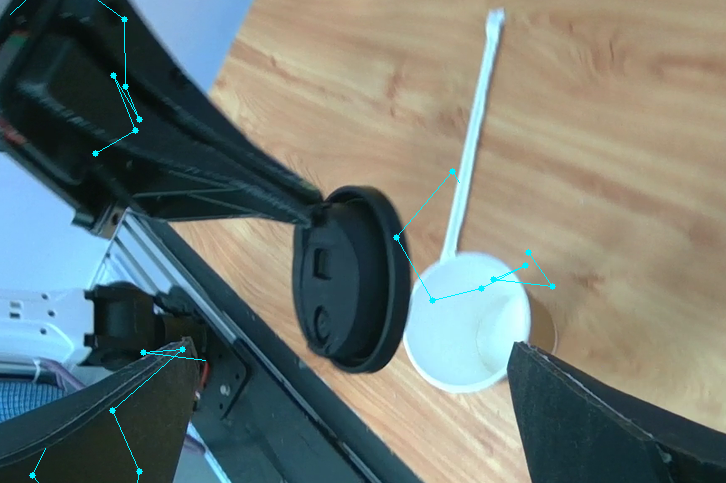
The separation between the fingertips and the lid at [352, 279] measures ninety-one millimetres.
